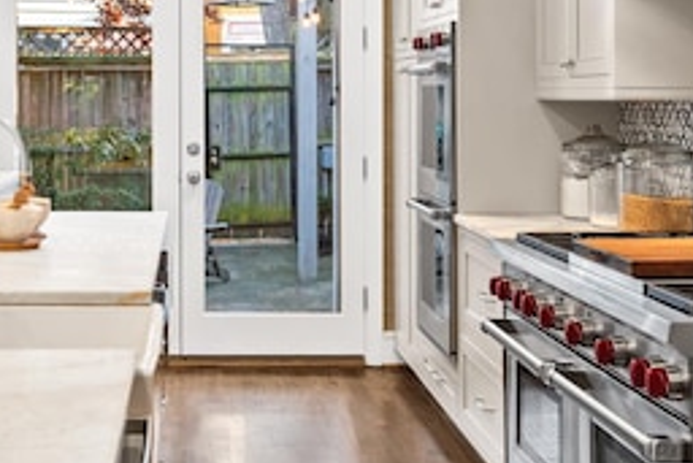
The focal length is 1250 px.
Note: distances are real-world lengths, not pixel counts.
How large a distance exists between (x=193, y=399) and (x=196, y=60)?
1.62 m

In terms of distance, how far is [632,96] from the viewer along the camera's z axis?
387cm

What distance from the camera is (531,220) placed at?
4483mm

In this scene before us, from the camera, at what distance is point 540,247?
11.2 feet

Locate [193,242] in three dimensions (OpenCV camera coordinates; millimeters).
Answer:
(-740, 53, 6031)

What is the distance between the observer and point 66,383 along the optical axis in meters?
1.74

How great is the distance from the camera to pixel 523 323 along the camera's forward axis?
3518 millimetres

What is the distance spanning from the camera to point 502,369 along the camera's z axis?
4.05 meters

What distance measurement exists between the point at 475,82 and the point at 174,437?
1.76 m

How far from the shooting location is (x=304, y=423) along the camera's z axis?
5083mm

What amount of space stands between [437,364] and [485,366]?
817 millimetres

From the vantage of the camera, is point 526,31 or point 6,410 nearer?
point 6,410

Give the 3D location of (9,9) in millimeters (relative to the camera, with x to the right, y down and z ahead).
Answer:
(-1625, -1066, 5830)

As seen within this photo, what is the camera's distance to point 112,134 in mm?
5963

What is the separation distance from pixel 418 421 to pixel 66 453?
3859 mm

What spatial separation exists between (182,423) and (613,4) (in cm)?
236

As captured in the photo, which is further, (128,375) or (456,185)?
(456,185)

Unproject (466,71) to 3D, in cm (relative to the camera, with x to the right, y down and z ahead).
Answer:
(44, -59, 468)

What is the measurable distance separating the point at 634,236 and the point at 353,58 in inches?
107

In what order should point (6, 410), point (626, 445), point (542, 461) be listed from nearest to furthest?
point (6, 410) < point (626, 445) < point (542, 461)

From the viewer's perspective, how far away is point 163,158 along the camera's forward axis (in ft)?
19.6

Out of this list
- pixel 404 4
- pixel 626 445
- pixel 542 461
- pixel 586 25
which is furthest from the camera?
pixel 404 4

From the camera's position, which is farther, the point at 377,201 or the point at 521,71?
the point at 377,201
